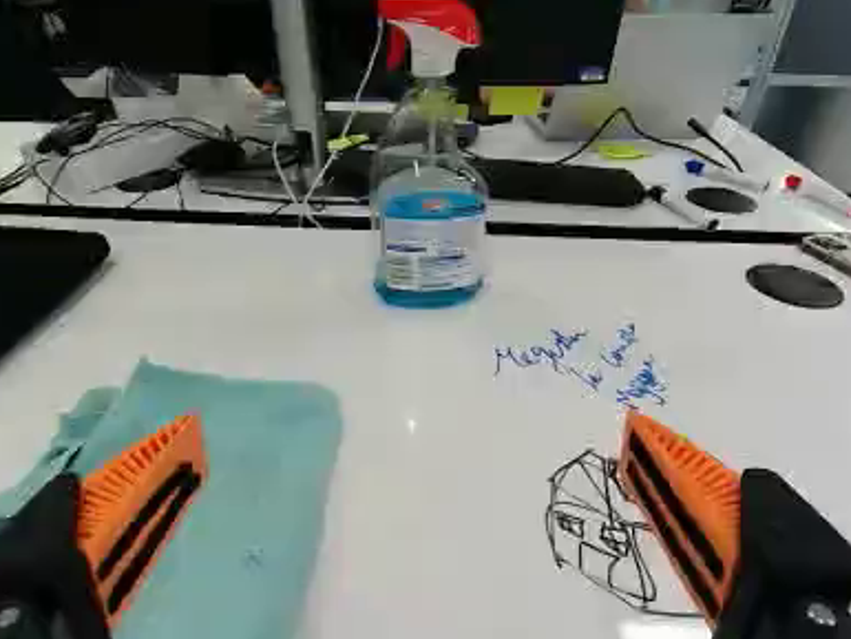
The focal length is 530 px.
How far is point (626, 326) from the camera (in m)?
0.506
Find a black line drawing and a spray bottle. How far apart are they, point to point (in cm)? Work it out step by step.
Black line drawing: pixel (600, 536), depth ~ 32.2 cm
Spray bottle: pixel (427, 193), depth ~ 46.5 cm
Gap in the image plane ~ 26.1 cm
Depth gap = 46.5 - 32.2 = 14.3 cm
Distance = sqrt(gap in the image plane**2 + depth gap**2) = sqrt(26.1**2 + 14.3**2) = 29.8 cm
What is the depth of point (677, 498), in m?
0.143
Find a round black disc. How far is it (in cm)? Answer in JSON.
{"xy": [796, 286], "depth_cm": 55.8}
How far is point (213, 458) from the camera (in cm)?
34.9
